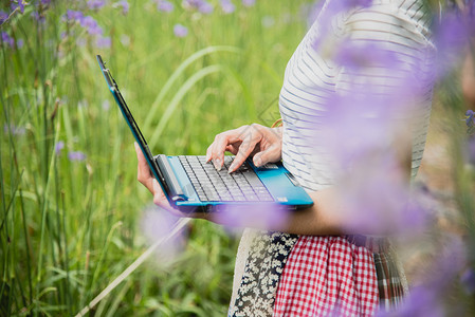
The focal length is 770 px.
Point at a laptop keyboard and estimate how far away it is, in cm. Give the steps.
Location: (224, 181)
Opposite edges: (181, 163), (273, 199)
Apparent span = sqrt((273 - 181)**2 + (199 - 163)**2) = 99 px
True span ~ 14.1 cm
Distance from the camera = focal length * true span / apparent span = 770 * 14.1 / 99 = 109.7 cm
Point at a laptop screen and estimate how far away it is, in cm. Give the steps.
Location: (132, 124)
Opposite edges: (97, 55), (167, 191)
Apparent span = sqrt((167 - 97)**2 + (191 - 55)**2) = 153 px
True span ~ 20.1 cm
Distance from the camera = focal length * true span / apparent span = 770 * 20.1 / 153 = 101.2 cm
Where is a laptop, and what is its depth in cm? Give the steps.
Location: (211, 182)
Opposite edges: (98, 63), (306, 207)
Apparent span = sqrt((306 - 98)**2 + (207 - 63)**2) = 253 px
True span ~ 35.4 cm
Distance from the camera = focal length * true span / apparent span = 770 * 35.4 / 253 = 107.7 cm
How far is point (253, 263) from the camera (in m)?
1.130
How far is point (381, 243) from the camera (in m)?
1.050
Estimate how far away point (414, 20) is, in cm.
92.4
